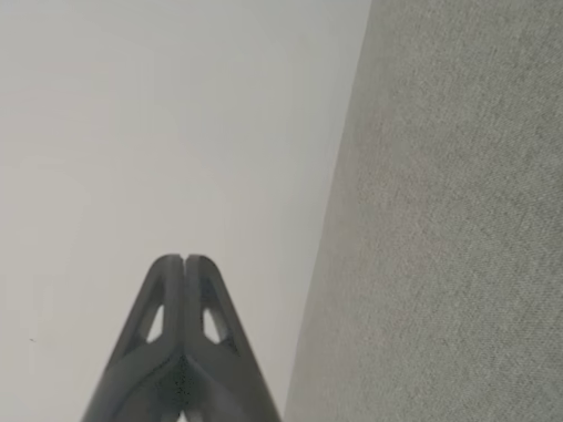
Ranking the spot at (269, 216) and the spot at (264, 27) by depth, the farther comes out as the spot at (269, 216).
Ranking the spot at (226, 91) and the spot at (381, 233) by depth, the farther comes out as the spot at (226, 91).
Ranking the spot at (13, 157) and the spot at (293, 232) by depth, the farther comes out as the spot at (293, 232).
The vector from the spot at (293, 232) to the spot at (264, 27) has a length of 0.256 m.
